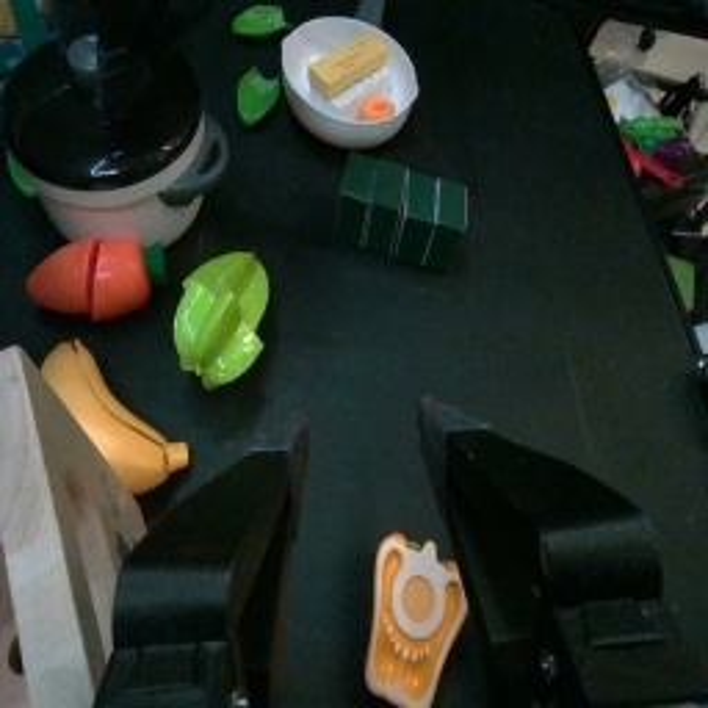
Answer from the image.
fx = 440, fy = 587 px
(1) Compared with the spot at (383, 609), is the spot at (214, 31) closer to the camera? Answer yes or no.
Solution: No.
(2) Which is closest to the camera between the spot at (338, 413) and the spot at (562, 78)?
Solution: spot at (338, 413)
(3) Nearer to camera: the banana, or the spot at (604, 407)? If something is missing from the image, reply unknown.
Solution: banana
(4) What's the z-distance of the dark green block from the camera (centimetres)? Number only. If something is missing from the image, reply unknown.
Solution: 29.7
(5) Give a pixel on the counter, and its distance along the optical axis in centimetres. If something is missing from the image, reply unknown.
Solution: (526, 305), 32.5 cm
(6) Give a pixel on an orange-and-white toy, and its distance along the optical axis in centimetres. If something is missing from the image, reply unknown.
Solution: (413, 615), 21.0 cm
